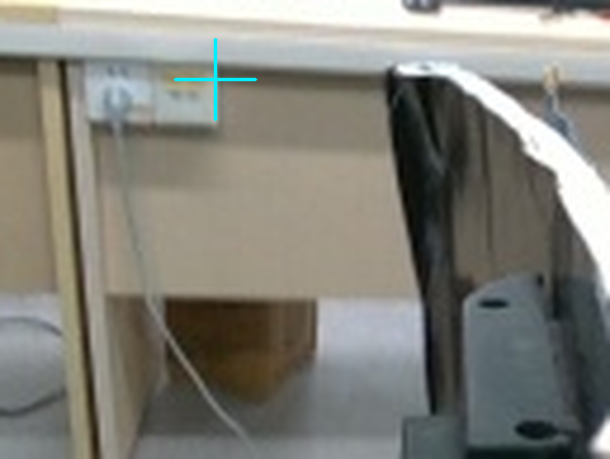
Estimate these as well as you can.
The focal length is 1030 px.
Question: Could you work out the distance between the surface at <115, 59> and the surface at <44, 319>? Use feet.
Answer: approximately 3.0 feet

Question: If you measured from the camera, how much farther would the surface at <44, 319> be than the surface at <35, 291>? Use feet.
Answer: approximately 2.1 feet

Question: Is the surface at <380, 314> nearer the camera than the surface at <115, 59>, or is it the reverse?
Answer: the surface at <115, 59>

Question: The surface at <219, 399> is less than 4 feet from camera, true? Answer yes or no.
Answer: no

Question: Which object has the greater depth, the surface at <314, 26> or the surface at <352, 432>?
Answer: the surface at <352, 432>

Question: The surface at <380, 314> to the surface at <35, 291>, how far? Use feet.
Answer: approximately 2.9 feet

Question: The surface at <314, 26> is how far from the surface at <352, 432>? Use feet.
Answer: approximately 2.5 feet

